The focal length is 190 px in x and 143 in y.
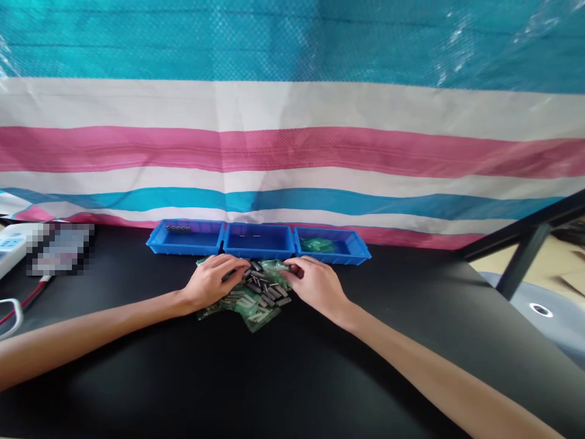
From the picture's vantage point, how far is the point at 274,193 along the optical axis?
362 mm

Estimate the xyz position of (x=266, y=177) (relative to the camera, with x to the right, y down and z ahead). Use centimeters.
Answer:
(-4.3, -9.0, 30.8)

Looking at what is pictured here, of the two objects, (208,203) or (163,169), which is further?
(208,203)

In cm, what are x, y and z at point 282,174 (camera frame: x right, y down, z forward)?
(-1.8, -9.6, 31.3)

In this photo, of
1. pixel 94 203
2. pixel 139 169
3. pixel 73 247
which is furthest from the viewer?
pixel 73 247

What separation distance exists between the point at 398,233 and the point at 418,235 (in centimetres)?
4.3

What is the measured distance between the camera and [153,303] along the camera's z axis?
0.247 m

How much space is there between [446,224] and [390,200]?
0.177 metres

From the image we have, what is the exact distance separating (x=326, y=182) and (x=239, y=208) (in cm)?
17.0

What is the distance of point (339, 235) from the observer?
496mm

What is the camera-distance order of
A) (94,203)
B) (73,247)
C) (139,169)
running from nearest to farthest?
(139,169)
(94,203)
(73,247)

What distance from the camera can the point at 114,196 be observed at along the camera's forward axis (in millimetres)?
266

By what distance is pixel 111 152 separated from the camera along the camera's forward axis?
0.201 metres

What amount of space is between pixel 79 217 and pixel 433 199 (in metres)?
0.759

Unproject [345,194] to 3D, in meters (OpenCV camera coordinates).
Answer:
(0.094, -0.063, 0.395)

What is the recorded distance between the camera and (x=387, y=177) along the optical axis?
35.7cm

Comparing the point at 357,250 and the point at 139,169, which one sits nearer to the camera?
the point at 139,169

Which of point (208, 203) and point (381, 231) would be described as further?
point (381, 231)

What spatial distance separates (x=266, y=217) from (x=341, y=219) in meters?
0.175

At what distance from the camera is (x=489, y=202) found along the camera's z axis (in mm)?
462

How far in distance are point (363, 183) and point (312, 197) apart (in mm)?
90

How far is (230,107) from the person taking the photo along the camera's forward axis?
188 mm

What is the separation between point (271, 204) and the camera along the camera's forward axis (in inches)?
15.41
